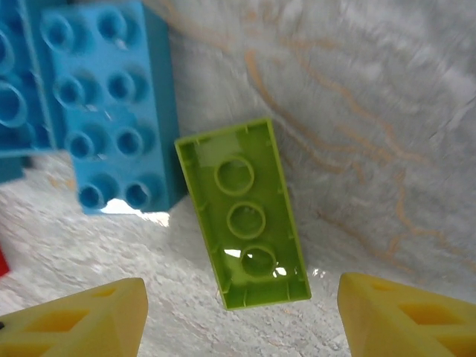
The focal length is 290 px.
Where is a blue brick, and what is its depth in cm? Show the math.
Pixel: (113, 87)
Edges: (64, 114), (175, 102)
Size in the image = √((175 - 64)² + (114 - 102)²) = 112 px
True size ≈ 3.5 cm
Distance from the camera = focal length · true size / size in the image = 290 · 3.5 / 112 = 9.1 cm
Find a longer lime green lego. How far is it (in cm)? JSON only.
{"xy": [232, 167], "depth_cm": 9.8}
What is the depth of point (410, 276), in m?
0.108
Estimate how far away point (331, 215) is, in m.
0.107
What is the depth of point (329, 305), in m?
0.115
